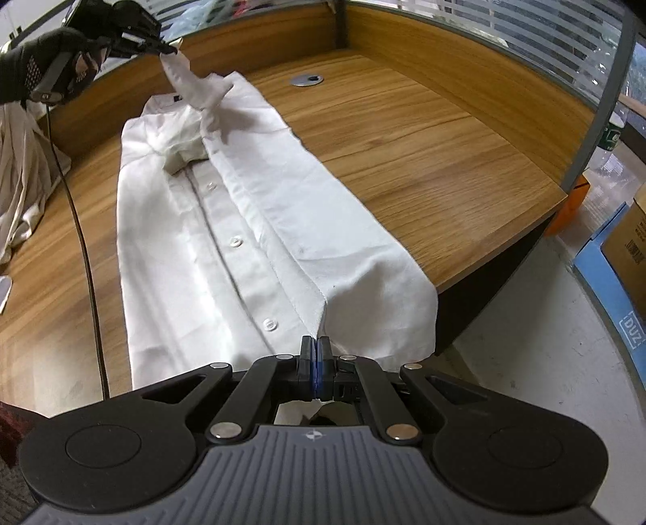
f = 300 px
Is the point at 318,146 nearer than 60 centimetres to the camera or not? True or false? true
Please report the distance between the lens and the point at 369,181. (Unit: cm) The camera is 33.4 centimetres from the point at 369,181.
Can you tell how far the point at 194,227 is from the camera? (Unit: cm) Around 31.8 centimetres.
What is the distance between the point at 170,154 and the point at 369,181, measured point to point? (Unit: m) Close to 0.270 metres.
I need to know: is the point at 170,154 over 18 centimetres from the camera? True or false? true
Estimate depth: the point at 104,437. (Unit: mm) Roughly 46 millimetres.
